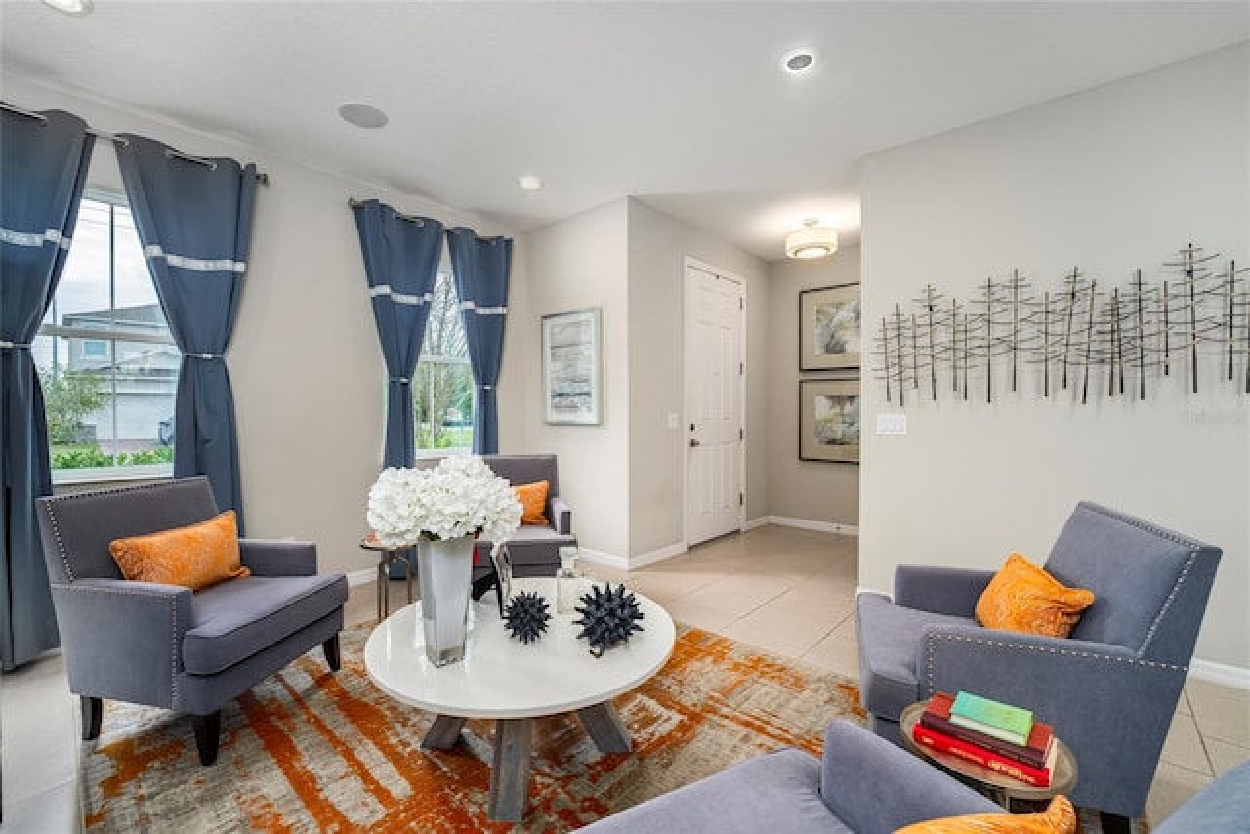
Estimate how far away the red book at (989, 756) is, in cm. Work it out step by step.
Opposite edges: (912, 734), (1050, 779)
True span: about 30.5 cm
Apparent span = sqrt((1050 - 912)^2 + (779 - 734)^2) = 145 px
Focal length: about 530 px
Depth = focal length * true span / apparent span = 530 * 30.5 / 145 = 111.5 cm
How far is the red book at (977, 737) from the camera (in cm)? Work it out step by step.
Opposite edges: (927, 702), (1048, 745)
True span: about 27.5 cm
Apparent span = sqrt((1048 - 927)^2 + (745 - 702)^2) = 128 px
Depth = focal length * true span / apparent span = 530 * 27.5 / 128 = 113.9 cm
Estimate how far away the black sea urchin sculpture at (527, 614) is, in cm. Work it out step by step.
Opposite edges: (527, 591), (527, 644)
True span: about 17.6 cm
Apparent span = 644 - 591 = 53 px
Depth = focal length * true span / apparent span = 530 * 17.6 / 53 = 176.0 cm
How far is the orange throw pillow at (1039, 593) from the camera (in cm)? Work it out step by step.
Opposite edges: (985, 587), (1072, 633)
True span: about 30.8 cm
Apparent span = sqrt((1072 - 985)^2 + (633 - 587)^2) = 98 px
Depth = focal length * true span / apparent span = 530 * 30.8 / 98 = 166.6 cm
